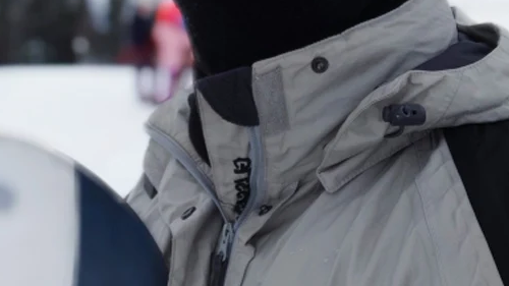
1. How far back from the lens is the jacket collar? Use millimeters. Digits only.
783
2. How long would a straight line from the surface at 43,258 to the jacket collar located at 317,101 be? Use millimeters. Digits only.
203
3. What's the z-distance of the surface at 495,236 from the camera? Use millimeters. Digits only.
668
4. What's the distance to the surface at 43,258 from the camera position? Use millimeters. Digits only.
749
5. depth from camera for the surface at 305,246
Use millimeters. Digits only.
738
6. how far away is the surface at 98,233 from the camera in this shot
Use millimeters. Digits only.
770
